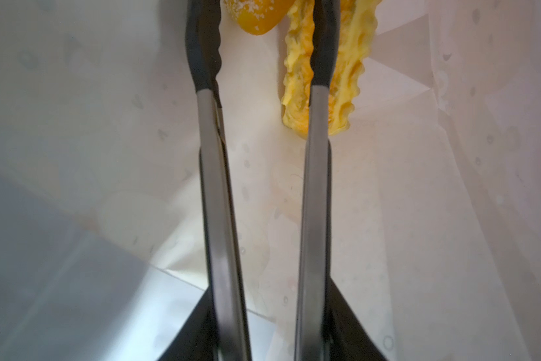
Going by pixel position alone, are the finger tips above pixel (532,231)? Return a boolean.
False

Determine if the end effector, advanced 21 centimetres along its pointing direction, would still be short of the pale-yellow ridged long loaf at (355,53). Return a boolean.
False

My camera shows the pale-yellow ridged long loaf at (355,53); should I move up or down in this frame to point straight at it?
Up

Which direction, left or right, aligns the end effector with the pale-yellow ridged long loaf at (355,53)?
Right

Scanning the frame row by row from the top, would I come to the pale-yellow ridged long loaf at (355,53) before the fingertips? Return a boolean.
True

